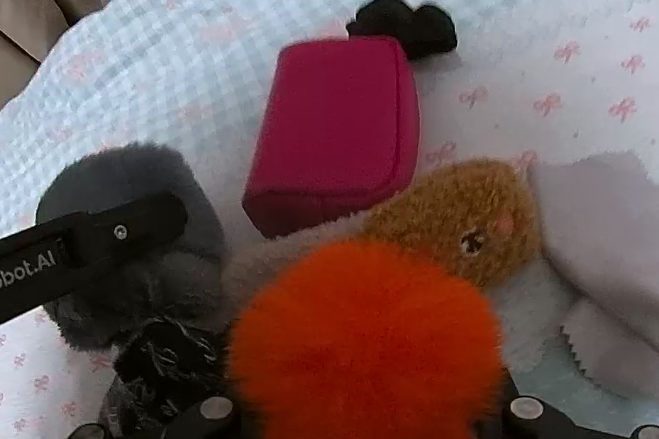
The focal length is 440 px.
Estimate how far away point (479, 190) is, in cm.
13.6
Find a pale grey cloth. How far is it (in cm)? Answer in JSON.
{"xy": [643, 285], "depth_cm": 13.2}
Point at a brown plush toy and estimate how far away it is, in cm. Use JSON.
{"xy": [466, 228], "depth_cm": 13.3}
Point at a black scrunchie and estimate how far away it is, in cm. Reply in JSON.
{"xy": [402, 26], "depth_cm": 21.1}
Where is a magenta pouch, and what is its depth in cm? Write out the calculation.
Location: (338, 129)
Edge pixels: (257, 142), (419, 128)
Apparent size = sqrt((419 - 257)**2 + (142 - 128)**2) = 163 px
True size ~ 7.1 cm
Depth = focal length * true size / apparent size = 440 * 7.1 / 163 = 19.2 cm
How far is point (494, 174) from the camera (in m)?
0.139
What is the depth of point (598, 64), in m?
0.200
